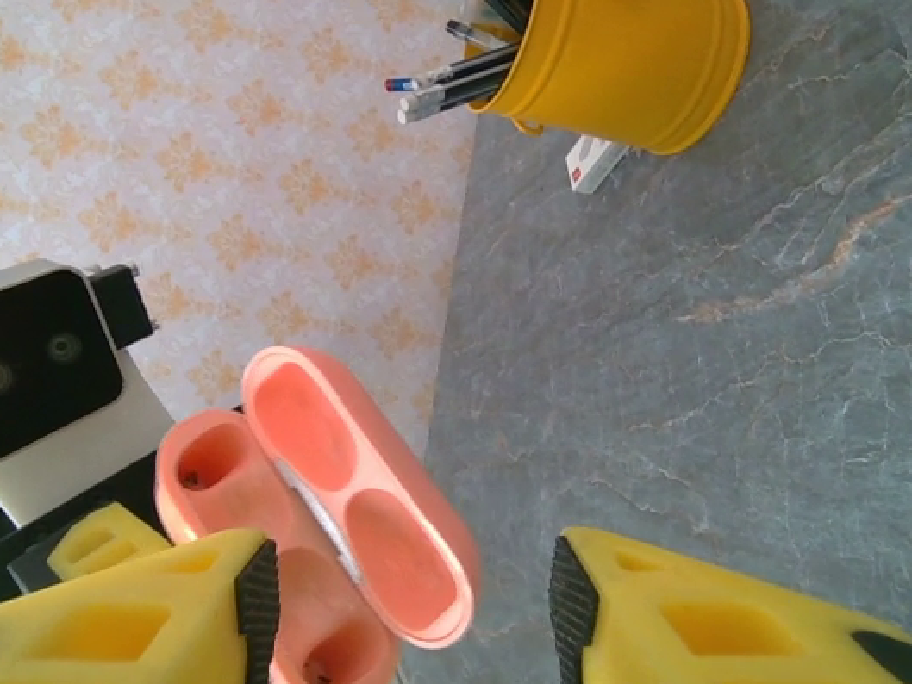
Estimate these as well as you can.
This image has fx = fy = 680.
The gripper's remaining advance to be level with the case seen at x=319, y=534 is 2.5 cm.
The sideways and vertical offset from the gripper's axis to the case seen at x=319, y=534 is 1.7 cm to the left and 2.0 cm down.
